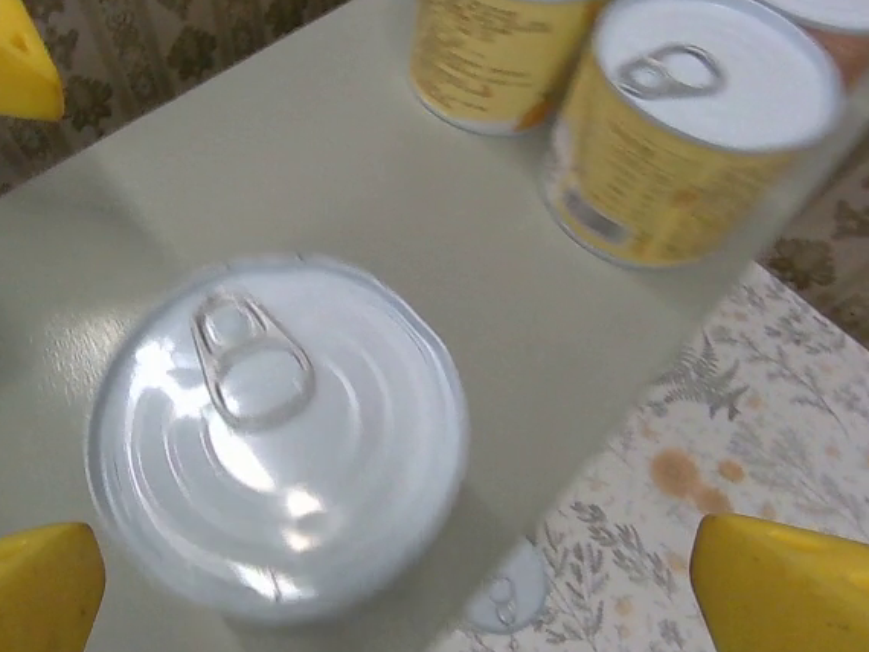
What's the white-lidded can at (279,434)'s width?
7.3 centimeters
